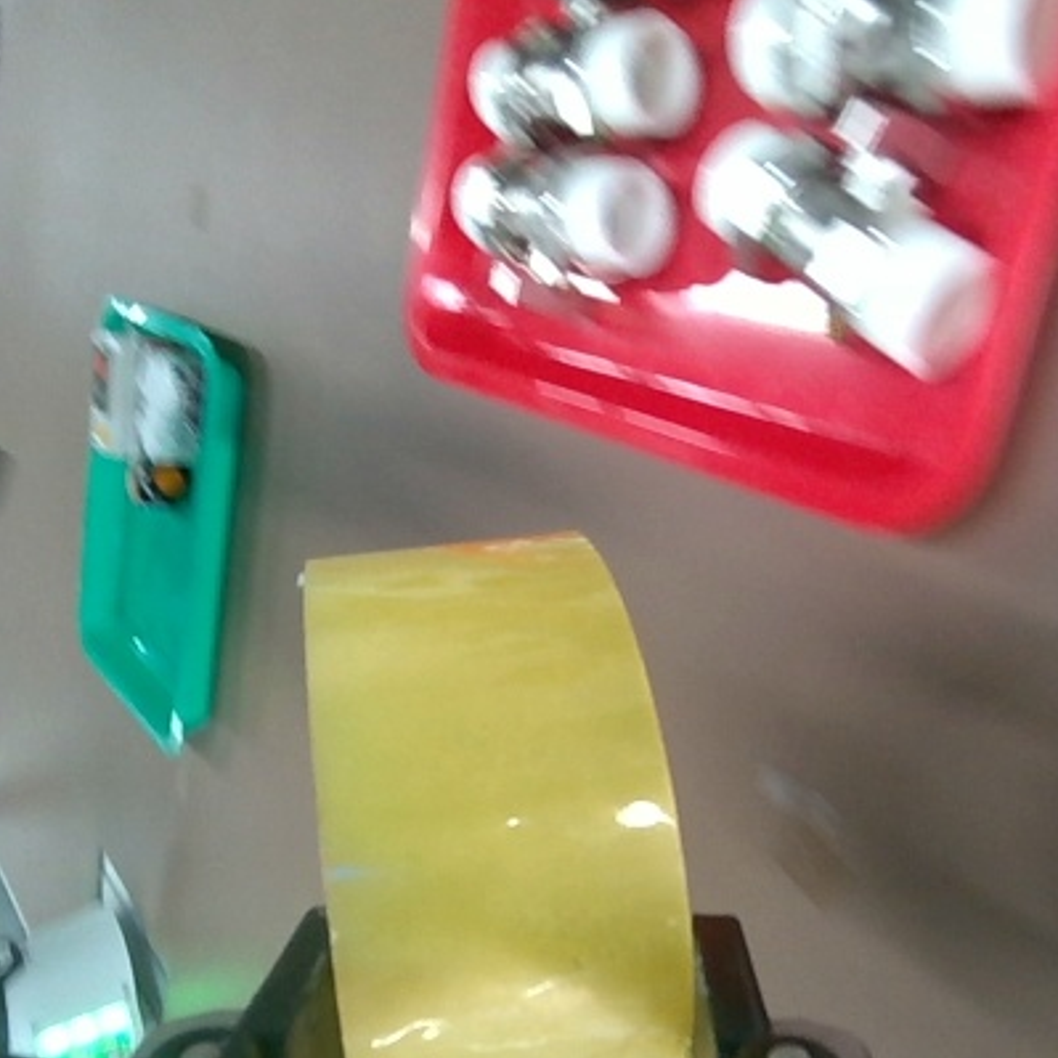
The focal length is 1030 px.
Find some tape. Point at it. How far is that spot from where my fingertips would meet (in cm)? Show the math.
Where the fingertips would meet: at (530, 969), depth ≈ 16.4 cm
Tape: at (499, 823), depth ≈ 13.6 cm
Ahead = object depth - fingertip depth = 13.6 - 16.4 = -2.8 cm
Right of the fingertips ≈ -0.2 cm
Down from the fingertips ≈ -3.0 cm
Distance = √(ahead² + right² + down²) = √((-2.8)² + (-0.2)² + (-3.0)²) = 4.1 cm
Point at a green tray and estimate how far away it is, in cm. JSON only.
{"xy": [152, 584], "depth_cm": 88.9}
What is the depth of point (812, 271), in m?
0.33
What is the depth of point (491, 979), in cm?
13.1
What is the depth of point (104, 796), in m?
1.02
